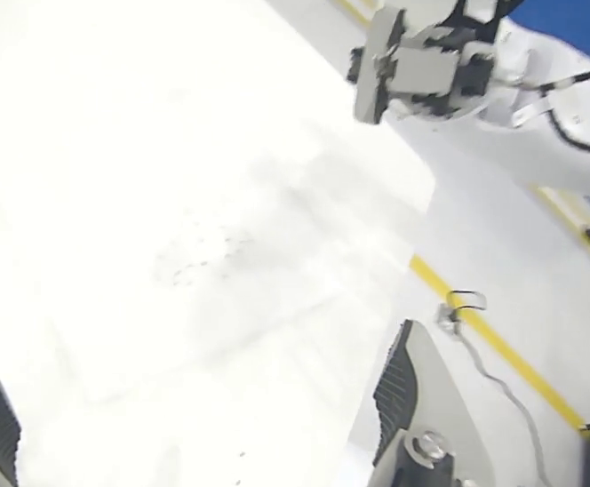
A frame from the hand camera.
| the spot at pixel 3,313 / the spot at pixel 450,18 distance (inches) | 15.3 |
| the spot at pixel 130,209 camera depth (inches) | 13.8 |
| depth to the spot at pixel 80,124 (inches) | 14.2 |
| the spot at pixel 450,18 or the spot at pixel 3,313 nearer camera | spot at pixel 3,313 |
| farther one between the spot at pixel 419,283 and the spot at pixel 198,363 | spot at pixel 419,283 |
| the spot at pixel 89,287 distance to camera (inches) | 11.5 |
